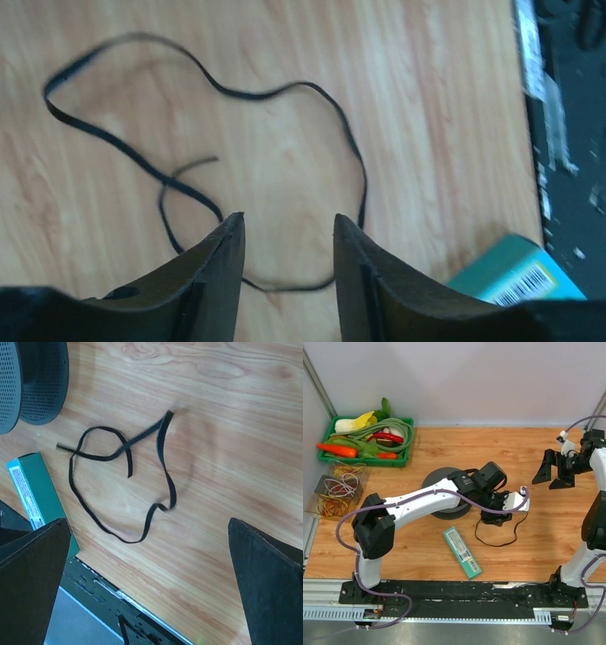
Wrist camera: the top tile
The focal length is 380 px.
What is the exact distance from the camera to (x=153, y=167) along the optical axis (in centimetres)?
27.5

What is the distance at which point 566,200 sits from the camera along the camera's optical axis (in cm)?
27.0

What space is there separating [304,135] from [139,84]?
4.95 inches

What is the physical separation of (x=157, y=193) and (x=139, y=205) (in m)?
0.02

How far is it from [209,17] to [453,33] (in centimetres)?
17.1

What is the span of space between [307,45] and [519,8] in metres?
0.15

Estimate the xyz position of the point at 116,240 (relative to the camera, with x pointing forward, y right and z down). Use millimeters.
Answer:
(281, -143, 53)

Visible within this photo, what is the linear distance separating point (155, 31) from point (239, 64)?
0.212 feet

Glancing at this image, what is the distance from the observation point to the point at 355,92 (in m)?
0.27

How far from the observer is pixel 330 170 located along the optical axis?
0.27 meters

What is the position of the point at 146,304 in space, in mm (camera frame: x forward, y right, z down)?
(62, -27, 23)

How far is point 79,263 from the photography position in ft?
0.93

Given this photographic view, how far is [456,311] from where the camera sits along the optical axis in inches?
2.40

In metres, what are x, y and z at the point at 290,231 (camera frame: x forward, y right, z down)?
(0.278, -0.010, 0.045)

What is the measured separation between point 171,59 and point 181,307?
0.24m

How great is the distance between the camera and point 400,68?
265 mm

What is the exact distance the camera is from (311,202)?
0.28 m

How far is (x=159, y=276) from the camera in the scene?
0.272 ft
